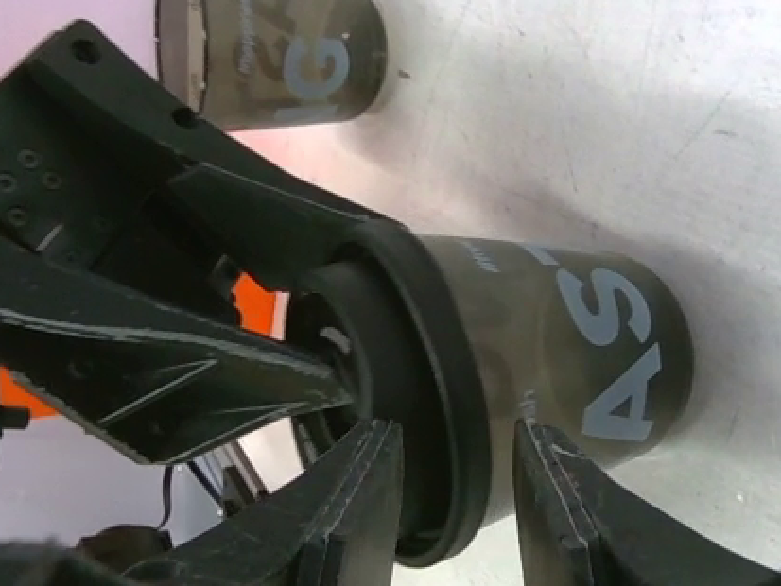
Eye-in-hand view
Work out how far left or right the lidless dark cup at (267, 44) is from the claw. Left: 7.7 cm
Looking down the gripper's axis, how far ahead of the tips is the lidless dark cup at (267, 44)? About 20.4 cm
